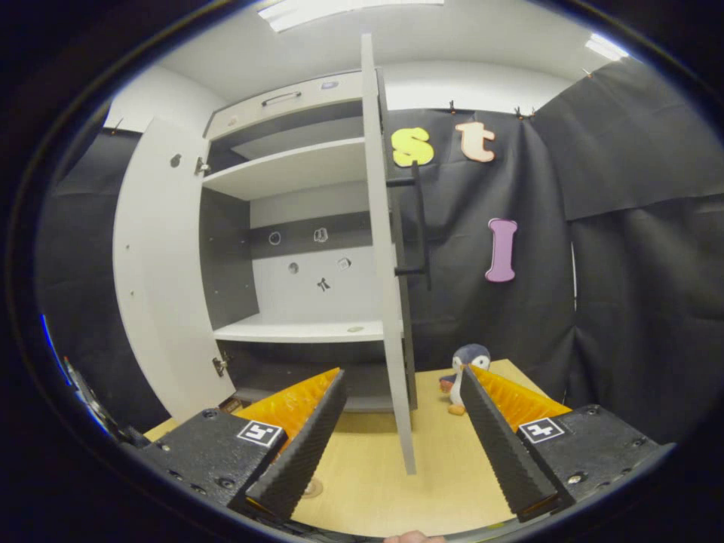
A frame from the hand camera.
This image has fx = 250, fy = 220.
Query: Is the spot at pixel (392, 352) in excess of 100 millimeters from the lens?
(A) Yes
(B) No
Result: (A) Yes
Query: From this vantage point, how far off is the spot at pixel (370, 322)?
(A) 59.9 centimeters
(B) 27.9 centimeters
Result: (A) 59.9 centimeters
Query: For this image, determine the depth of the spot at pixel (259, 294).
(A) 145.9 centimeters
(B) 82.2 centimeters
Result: (B) 82.2 centimeters
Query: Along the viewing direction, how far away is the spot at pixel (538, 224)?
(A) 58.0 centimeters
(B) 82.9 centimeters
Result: (B) 82.9 centimeters
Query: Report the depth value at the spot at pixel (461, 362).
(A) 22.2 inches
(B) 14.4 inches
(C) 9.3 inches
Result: (A) 22.2 inches
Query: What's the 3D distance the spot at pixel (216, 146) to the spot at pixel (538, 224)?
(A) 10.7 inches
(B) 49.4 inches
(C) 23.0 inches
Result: (B) 49.4 inches
